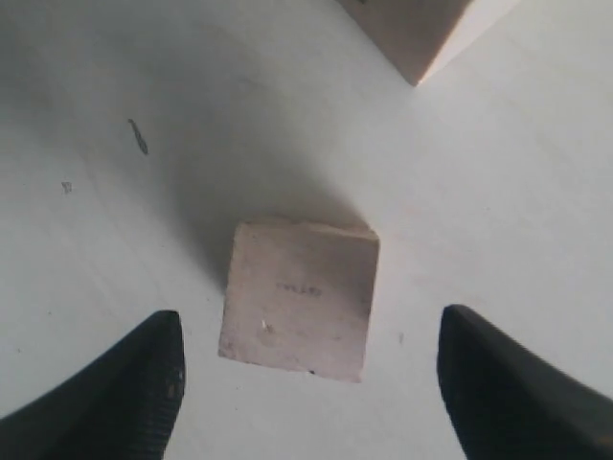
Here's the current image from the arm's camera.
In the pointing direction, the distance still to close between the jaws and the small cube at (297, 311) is 0.3 in.
